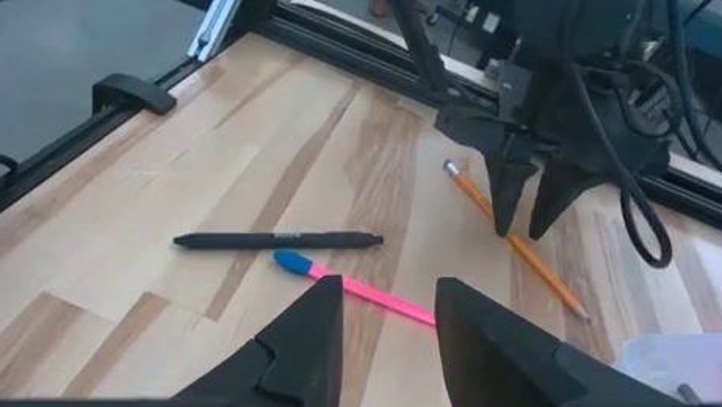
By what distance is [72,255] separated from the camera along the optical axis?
0.28m

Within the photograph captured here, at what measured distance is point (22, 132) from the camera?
5.147 ft

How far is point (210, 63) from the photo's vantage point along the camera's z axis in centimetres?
49.5

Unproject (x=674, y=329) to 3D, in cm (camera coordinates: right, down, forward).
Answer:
(25.3, 10.2, 41.8)

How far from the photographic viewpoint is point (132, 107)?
40.0 centimetres

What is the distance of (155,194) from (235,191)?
0.06 meters

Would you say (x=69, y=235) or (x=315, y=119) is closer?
(x=69, y=235)

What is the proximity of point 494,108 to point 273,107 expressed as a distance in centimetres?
26.4

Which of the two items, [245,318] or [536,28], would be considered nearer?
[245,318]

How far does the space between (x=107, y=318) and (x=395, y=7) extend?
1.360ft

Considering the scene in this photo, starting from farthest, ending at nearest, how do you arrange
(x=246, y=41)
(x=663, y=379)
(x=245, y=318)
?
(x=246, y=41) → (x=663, y=379) → (x=245, y=318)

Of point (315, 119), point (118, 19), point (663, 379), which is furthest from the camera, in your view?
point (118, 19)

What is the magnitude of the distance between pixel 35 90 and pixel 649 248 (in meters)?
1.95

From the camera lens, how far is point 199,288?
29.2 centimetres

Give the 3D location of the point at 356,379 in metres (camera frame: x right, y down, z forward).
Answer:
(-0.003, 0.098, 0.282)

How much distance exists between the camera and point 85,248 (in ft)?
0.94

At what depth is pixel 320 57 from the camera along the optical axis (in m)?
0.58

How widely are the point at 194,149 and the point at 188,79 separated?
0.353 feet

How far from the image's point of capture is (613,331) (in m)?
0.39

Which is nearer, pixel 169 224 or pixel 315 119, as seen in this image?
pixel 169 224

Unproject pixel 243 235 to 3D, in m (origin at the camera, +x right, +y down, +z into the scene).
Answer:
(-0.076, 0.021, 0.326)

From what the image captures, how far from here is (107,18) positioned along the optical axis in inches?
90.88

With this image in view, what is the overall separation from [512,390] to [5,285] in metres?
0.27
